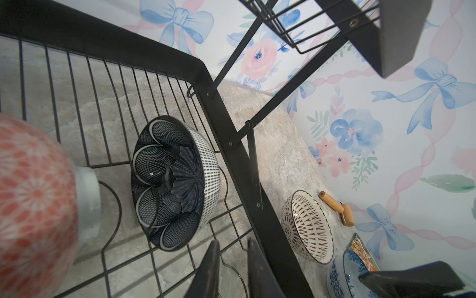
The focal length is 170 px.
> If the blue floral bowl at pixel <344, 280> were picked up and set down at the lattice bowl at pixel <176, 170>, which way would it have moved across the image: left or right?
left
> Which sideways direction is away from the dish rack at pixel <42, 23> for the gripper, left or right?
right
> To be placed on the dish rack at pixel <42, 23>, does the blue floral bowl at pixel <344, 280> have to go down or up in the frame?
up
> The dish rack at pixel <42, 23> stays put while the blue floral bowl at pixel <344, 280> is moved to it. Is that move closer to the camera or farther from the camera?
closer
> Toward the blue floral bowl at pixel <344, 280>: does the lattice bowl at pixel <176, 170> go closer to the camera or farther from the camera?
farther
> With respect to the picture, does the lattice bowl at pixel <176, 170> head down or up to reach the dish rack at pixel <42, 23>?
up
